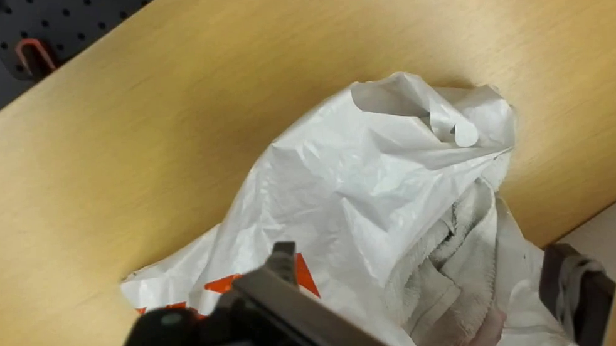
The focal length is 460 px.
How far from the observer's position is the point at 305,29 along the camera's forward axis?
0.430m

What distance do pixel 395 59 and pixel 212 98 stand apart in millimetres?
178

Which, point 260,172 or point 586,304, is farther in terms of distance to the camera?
point 260,172

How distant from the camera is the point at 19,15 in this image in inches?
20.13

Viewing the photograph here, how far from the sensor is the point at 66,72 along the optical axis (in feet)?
1.465

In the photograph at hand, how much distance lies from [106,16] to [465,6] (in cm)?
36.8

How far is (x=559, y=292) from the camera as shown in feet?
0.476

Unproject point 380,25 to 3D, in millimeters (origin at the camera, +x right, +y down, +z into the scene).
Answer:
(67, -135, 425)

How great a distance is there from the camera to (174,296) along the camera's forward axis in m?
0.507

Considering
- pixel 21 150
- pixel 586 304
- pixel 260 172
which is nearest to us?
pixel 586 304

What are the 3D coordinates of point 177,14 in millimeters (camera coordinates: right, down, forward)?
(-116, -142, 428)

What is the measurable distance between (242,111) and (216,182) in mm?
80

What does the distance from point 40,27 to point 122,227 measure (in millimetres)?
229

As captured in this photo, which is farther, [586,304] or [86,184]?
[86,184]

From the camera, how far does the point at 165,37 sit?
1.425 feet

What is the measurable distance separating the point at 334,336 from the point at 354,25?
37.8 cm

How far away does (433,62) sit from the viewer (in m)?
0.433

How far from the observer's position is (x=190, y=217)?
493 mm

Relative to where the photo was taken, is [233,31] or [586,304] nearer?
[586,304]

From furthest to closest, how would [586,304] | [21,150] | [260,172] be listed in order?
[21,150] > [260,172] > [586,304]

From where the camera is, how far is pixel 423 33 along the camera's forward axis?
0.425m

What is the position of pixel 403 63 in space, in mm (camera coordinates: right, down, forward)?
(90, -103, 434)

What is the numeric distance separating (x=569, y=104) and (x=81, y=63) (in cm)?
46.6
